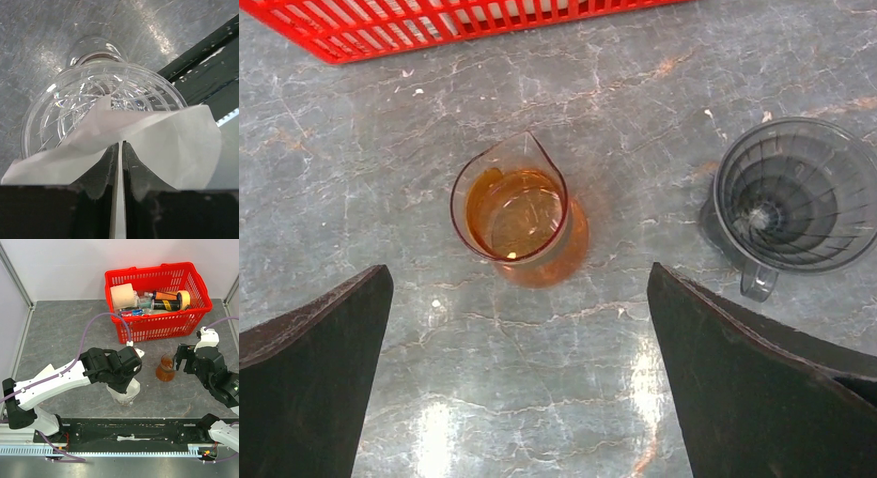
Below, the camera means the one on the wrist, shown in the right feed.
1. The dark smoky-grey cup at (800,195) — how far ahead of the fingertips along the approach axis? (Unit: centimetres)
14.9 centimetres
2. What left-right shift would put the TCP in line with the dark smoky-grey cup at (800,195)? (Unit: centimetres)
right: 20.9 centimetres
